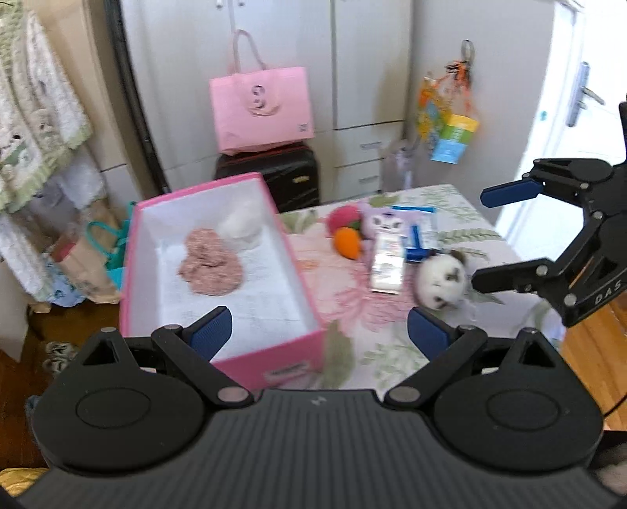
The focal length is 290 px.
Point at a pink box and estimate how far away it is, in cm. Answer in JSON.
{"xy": [274, 364], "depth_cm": 26.0}
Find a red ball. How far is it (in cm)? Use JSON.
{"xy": [345, 219], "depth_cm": 45.6}
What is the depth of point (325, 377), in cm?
31.7
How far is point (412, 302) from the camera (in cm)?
39.3
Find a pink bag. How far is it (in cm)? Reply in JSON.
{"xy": [262, 105], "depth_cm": 84.7}
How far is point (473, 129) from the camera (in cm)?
77.1
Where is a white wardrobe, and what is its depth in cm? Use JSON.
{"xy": [368, 63], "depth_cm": 95.9}
